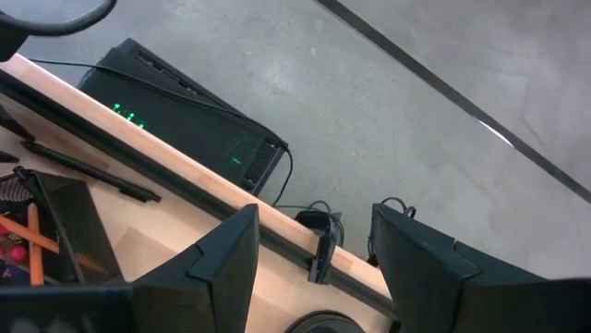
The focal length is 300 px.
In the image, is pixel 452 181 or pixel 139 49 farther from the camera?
pixel 452 181

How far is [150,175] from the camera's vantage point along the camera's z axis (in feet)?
1.069

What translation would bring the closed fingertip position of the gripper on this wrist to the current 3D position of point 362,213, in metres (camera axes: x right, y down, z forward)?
(0.301, 0.198, 1.273)

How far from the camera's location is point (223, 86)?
4.250ft

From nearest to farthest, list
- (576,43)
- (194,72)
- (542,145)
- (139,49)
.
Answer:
(139,49)
(194,72)
(542,145)
(576,43)

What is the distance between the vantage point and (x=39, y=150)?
1.003 feet

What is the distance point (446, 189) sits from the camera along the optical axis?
5.056 feet

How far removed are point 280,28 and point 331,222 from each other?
1290 mm

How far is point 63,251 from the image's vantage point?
216mm

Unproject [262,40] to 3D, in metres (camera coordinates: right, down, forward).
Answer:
(-0.145, -0.577, 1.390)

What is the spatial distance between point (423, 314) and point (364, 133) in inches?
56.40

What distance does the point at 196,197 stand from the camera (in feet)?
1.095

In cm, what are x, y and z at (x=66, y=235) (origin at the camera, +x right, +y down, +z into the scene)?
(-16.9, 5.2, 22.2)

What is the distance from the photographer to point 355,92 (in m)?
1.484

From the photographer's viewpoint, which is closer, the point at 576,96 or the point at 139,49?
the point at 139,49

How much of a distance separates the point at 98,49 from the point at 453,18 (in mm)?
1860

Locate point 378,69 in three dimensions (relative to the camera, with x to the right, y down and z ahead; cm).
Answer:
(43.1, -49.2, 154.8)

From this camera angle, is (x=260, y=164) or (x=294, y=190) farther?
(x=294, y=190)

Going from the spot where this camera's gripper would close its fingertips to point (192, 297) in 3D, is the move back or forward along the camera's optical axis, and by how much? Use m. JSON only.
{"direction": "back", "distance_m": 0.061}

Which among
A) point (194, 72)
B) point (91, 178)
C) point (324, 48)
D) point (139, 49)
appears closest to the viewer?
point (91, 178)

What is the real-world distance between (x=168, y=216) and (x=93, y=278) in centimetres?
10.6

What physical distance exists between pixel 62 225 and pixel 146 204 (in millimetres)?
111

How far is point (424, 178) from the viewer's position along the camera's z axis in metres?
1.514

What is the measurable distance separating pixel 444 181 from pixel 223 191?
1.469 metres

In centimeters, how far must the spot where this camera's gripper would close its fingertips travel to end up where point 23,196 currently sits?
24.4

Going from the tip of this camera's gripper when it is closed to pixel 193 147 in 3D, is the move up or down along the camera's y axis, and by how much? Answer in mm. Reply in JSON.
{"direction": "up", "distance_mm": 58}

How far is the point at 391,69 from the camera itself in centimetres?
157.2
